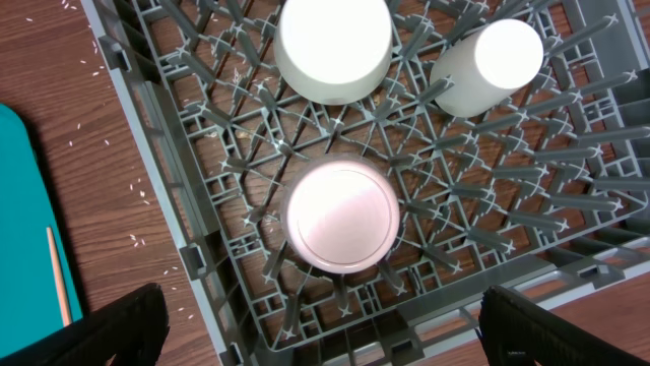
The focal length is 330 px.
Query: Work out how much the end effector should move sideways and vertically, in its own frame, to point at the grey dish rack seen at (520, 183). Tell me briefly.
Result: Move 223 mm right and 85 mm down.
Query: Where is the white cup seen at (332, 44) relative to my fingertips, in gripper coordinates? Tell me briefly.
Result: Shift 7 mm right, 61 mm up and 232 mm forward.
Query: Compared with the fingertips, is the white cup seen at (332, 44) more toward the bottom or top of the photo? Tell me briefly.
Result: The white cup seen at (332, 44) is closer to the top edge than the fingertips.
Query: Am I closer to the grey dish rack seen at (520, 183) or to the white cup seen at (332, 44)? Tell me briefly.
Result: the white cup
